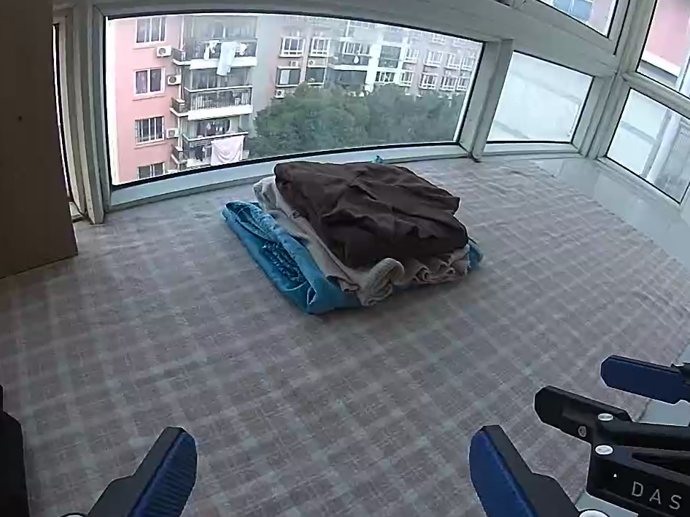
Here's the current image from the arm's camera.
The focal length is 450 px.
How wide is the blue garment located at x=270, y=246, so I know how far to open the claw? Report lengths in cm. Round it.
Looks like 6 centimeters.

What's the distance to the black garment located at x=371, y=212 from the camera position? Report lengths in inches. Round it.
Around 23 inches.

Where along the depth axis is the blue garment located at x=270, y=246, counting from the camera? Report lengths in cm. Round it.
Roughly 59 centimeters.

